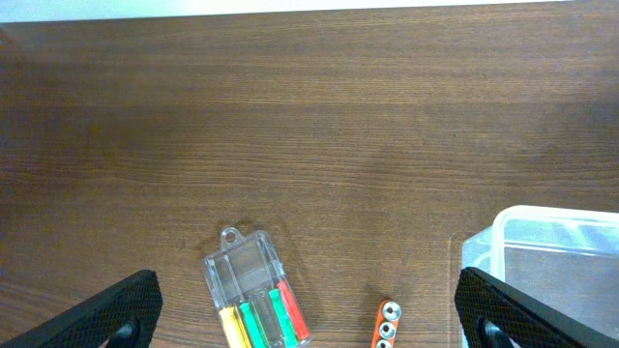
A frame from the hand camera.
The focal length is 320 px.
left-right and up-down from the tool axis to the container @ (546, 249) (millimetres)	227 to the right; 122 down
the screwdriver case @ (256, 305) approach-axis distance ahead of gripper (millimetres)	145
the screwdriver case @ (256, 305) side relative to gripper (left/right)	left
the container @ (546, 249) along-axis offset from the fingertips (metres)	0.17
